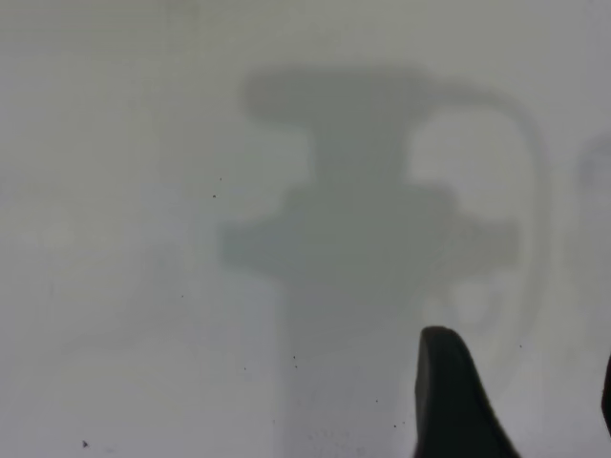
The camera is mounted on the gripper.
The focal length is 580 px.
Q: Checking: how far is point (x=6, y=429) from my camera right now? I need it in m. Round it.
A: 0.35
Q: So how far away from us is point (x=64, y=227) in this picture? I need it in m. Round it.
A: 0.32
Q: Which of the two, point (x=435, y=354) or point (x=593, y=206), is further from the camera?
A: point (x=593, y=206)
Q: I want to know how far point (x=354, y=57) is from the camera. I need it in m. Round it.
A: 0.30
